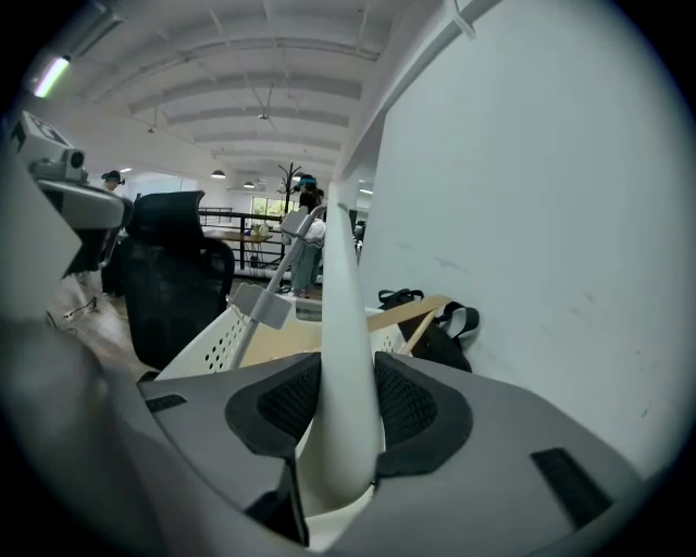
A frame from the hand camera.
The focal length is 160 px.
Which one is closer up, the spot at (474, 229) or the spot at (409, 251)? The spot at (474, 229).
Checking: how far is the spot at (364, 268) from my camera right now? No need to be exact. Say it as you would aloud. One hundred twenty-eight centimetres.
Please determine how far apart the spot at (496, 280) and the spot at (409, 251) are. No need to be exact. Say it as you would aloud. Forty-one centimetres.
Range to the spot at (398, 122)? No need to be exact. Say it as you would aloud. Eighty-five centimetres.
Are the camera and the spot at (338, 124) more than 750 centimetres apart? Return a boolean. False
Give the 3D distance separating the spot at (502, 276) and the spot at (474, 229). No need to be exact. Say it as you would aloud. Fifteen centimetres.
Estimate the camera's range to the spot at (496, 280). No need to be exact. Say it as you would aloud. Thirty-one centimetres.
